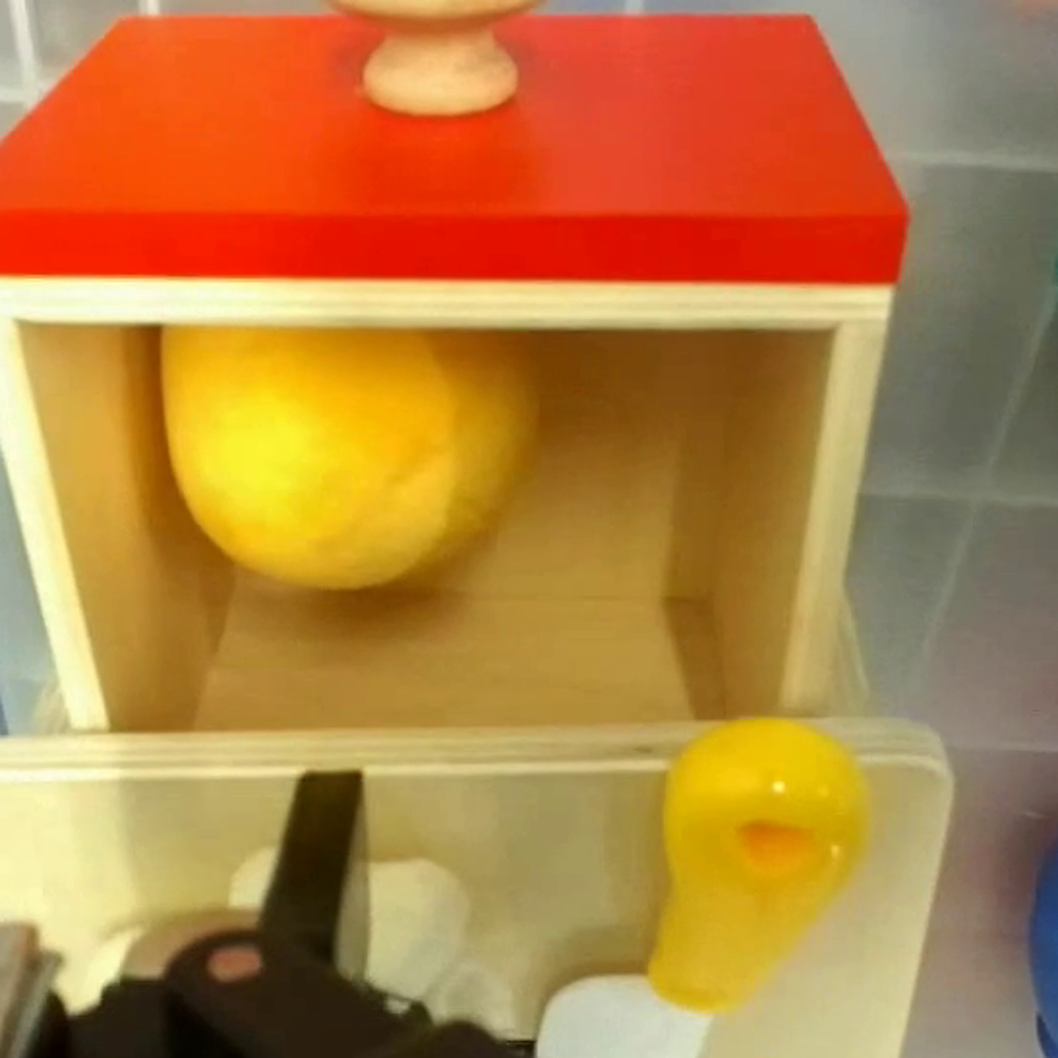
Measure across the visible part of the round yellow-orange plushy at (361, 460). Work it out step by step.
Physical size ≈ 5.8 cm
Opposite edges: (168, 457), (530, 464)
Apparent size = √((530 - 168)² + (464 - 457)²) = 362 px
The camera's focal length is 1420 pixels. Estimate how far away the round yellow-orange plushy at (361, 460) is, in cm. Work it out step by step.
Distance from the camera = focal length × physical size / apparent size = 1420 × 5.8 / 362 = 22.8 cm
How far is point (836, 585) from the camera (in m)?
0.195
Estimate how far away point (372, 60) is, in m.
0.196
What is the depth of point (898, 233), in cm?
16.5
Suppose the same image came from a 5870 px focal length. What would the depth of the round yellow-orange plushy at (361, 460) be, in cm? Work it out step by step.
Distance from the camera = focal length × physical size / apparent size = 5870 × 5.8 / 362 = 94.0 cm
